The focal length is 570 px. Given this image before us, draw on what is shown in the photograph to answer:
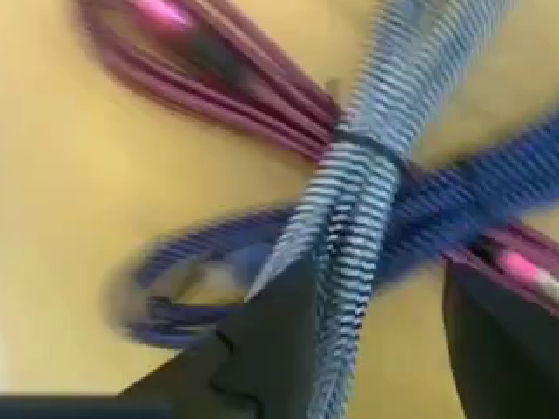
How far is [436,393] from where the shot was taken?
0.483 feet

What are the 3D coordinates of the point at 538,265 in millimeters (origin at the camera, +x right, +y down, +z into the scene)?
(61, 13, 128)

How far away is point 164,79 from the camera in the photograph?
13.8 centimetres

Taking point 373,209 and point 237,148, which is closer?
point 373,209

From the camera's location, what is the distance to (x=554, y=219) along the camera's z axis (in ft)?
0.461

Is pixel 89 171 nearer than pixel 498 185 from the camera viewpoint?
No

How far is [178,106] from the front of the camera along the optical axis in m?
0.142

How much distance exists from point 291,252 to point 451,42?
60mm

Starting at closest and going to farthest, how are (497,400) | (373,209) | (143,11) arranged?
1. (497,400)
2. (373,209)
3. (143,11)

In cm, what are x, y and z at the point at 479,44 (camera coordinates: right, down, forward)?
(4.9, -4.0, 13.3)

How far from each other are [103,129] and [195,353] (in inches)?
3.59

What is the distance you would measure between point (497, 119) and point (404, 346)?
64 mm

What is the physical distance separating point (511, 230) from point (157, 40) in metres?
0.096

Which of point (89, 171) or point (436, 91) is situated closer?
point (436, 91)

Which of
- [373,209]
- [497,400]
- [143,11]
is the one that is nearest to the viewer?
[497,400]

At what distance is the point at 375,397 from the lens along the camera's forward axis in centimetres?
14.8

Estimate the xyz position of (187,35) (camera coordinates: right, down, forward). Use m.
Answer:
(-0.021, -0.041, 0.134)

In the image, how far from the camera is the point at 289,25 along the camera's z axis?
0.465 feet

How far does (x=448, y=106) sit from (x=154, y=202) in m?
0.078

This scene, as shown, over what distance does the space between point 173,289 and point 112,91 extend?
0.052 meters

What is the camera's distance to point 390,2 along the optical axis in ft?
0.411

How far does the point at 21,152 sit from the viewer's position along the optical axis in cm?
14.7

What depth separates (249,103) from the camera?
0.446 feet
